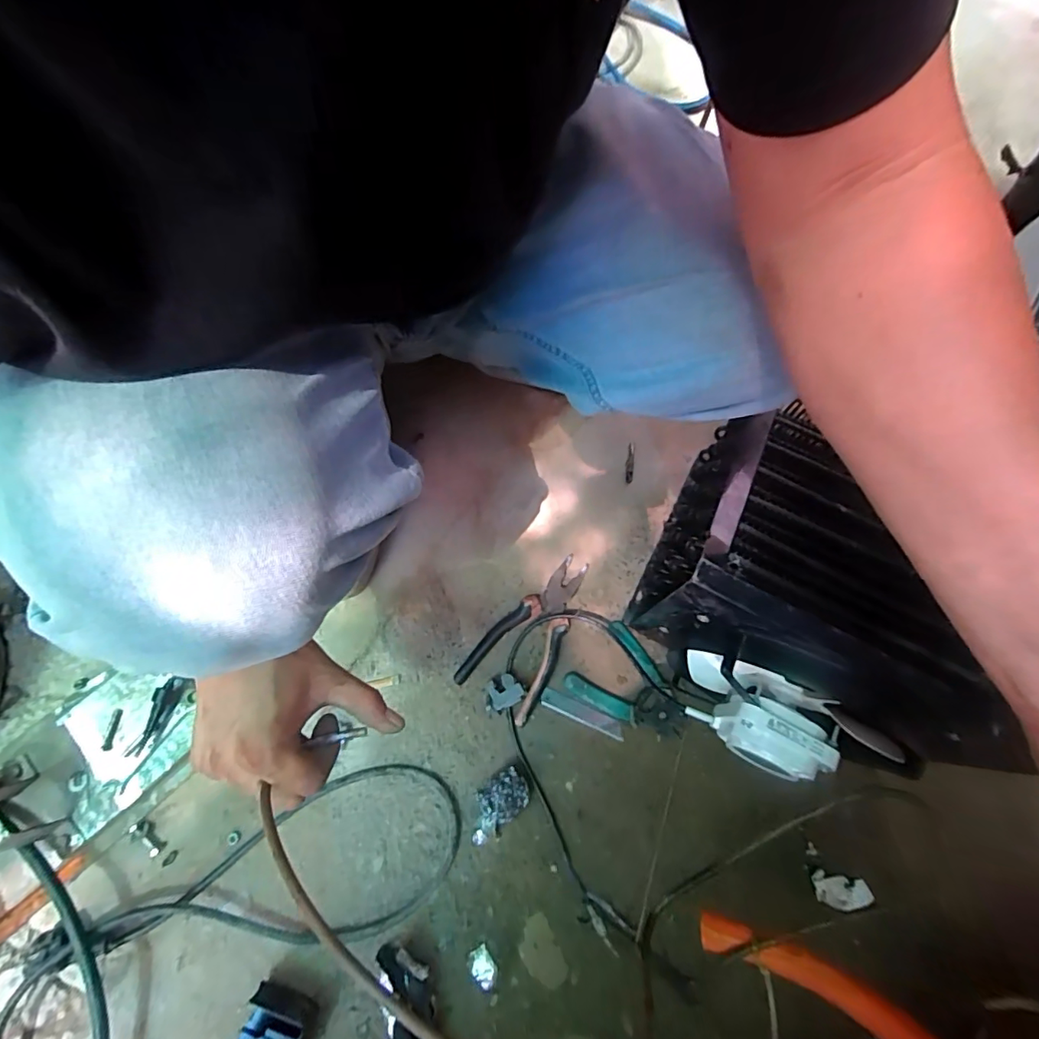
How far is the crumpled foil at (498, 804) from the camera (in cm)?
52.5
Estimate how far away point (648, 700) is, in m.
0.566
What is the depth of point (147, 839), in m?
0.514
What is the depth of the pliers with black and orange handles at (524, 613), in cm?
59.0
